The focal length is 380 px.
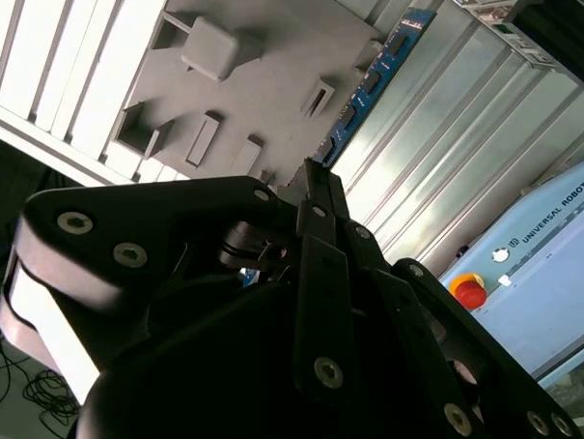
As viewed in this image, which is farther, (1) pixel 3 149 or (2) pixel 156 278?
(1) pixel 3 149

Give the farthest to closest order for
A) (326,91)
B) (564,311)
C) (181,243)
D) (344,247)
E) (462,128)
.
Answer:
1. (564,311)
2. (462,128)
3. (326,91)
4. (344,247)
5. (181,243)

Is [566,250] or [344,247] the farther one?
[566,250]

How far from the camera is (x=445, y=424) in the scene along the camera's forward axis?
6.6cm

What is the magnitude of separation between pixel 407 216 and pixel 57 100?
38.3 centimetres

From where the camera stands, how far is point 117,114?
383 mm

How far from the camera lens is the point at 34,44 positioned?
35.6 centimetres

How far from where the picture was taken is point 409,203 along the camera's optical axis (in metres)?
0.411

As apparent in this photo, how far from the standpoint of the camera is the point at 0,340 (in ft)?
4.848

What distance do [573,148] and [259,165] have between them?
0.314 m

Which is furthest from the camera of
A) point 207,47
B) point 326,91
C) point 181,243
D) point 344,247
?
point 326,91

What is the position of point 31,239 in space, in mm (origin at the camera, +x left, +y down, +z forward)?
(47, 4, 68)

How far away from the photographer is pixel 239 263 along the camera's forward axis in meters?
0.108

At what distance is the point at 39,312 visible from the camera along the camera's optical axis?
0.244 ft

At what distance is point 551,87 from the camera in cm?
35.0

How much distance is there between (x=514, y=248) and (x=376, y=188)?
0.490ft

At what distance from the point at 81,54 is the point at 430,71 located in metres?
0.329

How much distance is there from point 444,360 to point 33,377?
1.934 metres

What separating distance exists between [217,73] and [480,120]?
0.268 meters

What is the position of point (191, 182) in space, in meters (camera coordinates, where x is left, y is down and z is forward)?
(0.027, -0.010, 0.102)

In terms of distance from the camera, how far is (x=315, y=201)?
126 millimetres

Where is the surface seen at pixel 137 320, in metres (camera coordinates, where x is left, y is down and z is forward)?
(0.030, 0.019, 0.073)

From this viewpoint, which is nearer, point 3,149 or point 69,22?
point 69,22
